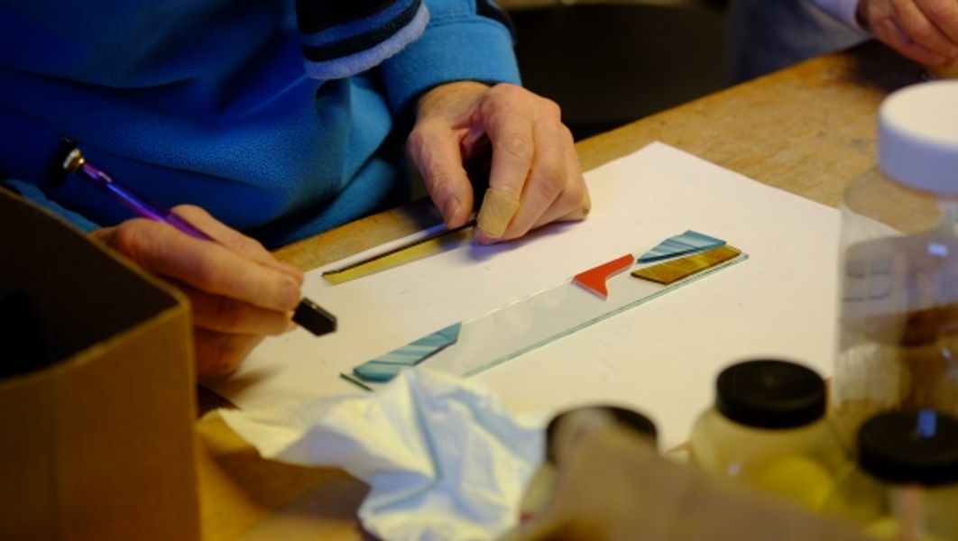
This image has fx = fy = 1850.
- Length of the black jar lid seen at (770,393)?
- That's around 4.6 cm.
- Estimate the actual length of the purple pen seen at (164,215).
- I'd guess 17.4 cm.
- What is the true 3D distance from the white napkin seen at (411,452) to the black jar lid seen at (770,393)?
- They're about 18.2 cm apart.
- Estimate how far the purple pen seen at (164,215) lies from the teal striped glass piece seen at (406,355) in the physical scene.
- ~14.8 cm
